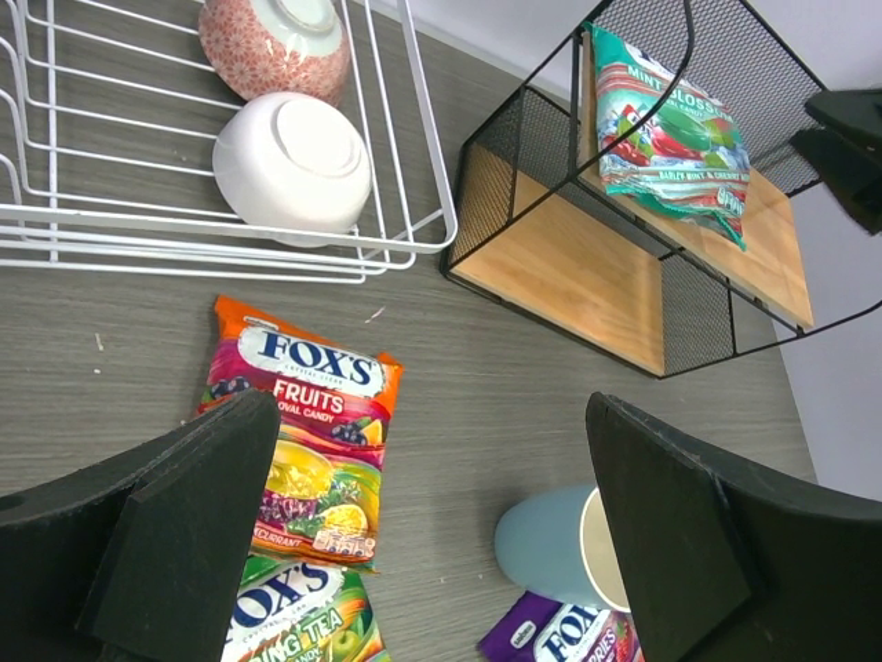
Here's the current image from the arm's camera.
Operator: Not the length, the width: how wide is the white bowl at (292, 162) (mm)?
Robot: ~101 millimetres
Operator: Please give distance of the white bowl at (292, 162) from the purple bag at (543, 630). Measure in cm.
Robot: ~37.2 centimetres
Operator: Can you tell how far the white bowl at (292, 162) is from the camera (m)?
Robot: ~0.336 metres
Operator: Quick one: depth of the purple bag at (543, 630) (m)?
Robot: ~0.397 metres
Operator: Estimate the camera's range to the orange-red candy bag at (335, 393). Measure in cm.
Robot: ~34.5 centimetres
